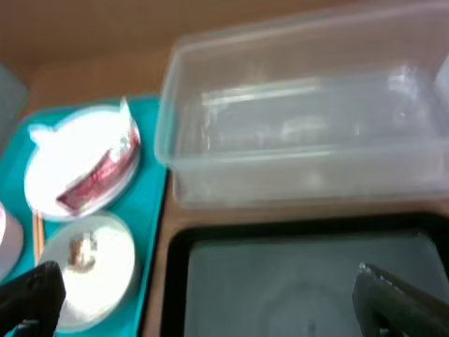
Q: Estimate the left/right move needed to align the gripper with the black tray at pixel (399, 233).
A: 19.1 centimetres right to line up with the black tray at pixel (399, 233).
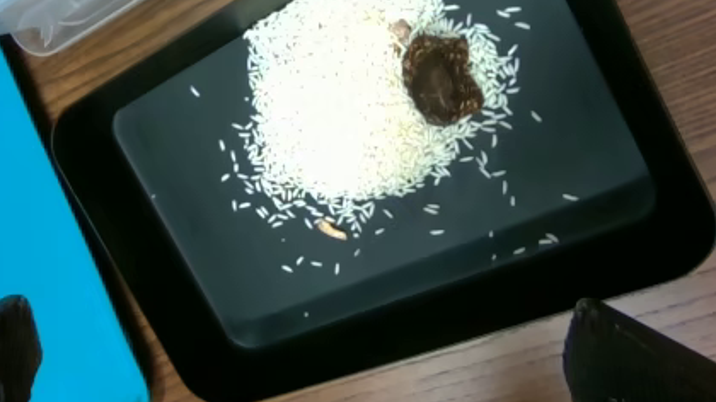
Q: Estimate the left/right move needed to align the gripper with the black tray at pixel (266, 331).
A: 2.0 centimetres left to line up with the black tray at pixel (266, 331).
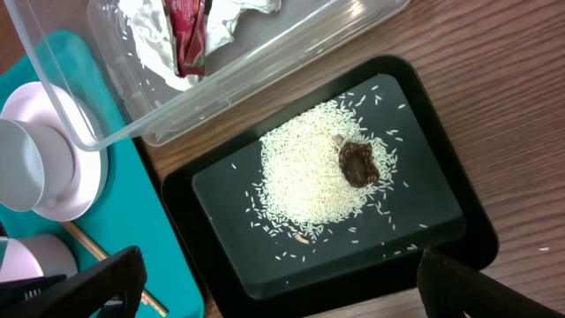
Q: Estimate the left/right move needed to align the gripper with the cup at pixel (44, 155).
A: 28.8 centimetres left to line up with the cup at pixel (44, 155).
